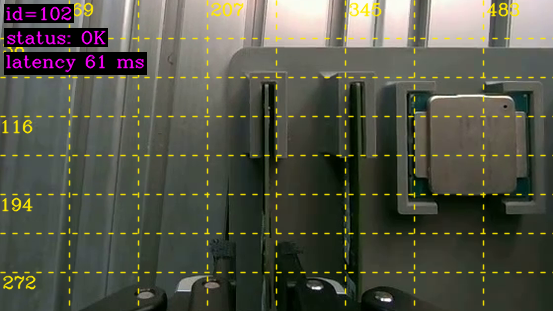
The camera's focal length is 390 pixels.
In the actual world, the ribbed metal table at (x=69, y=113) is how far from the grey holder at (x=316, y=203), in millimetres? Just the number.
124

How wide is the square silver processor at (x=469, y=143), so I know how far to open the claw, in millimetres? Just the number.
38

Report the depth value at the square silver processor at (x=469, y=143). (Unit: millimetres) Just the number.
166

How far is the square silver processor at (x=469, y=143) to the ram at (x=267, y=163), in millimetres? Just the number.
89

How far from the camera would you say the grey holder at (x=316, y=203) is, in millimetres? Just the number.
178

